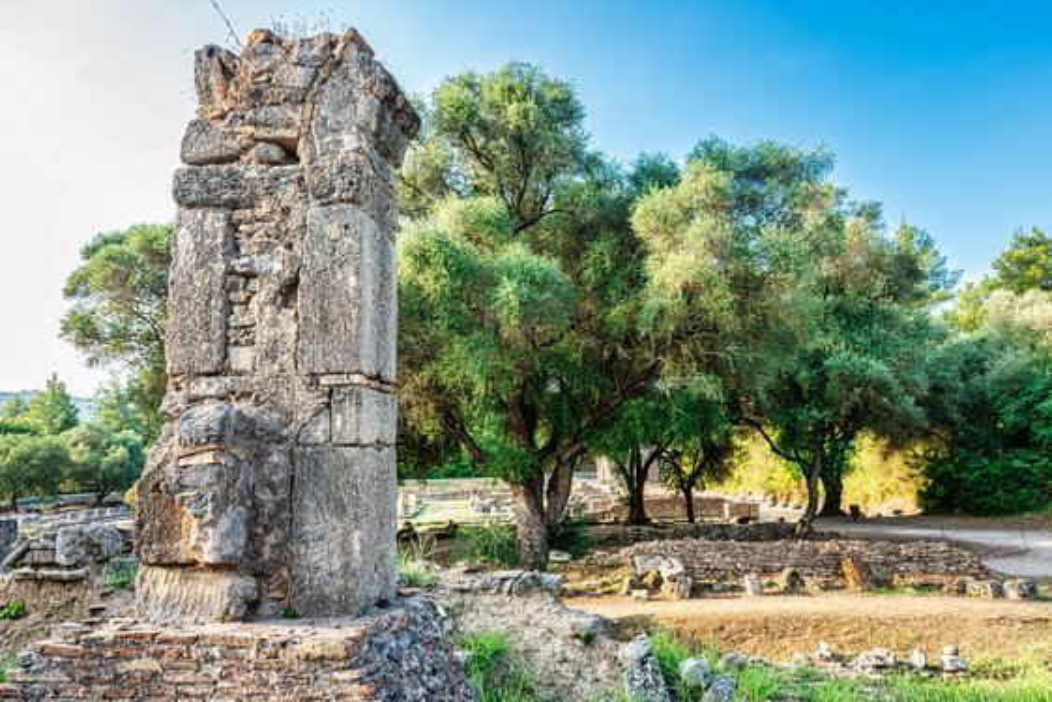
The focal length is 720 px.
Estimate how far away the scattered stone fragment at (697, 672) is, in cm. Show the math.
Edge pixels: (678, 672), (711, 672)
Actual size ≈ 26.7 cm
Size in pixels = 711 - 678 = 33 px
Distance from the camera = focal length * actual size / size in pixels = 720 * 26.7 / 33 = 582.5 cm
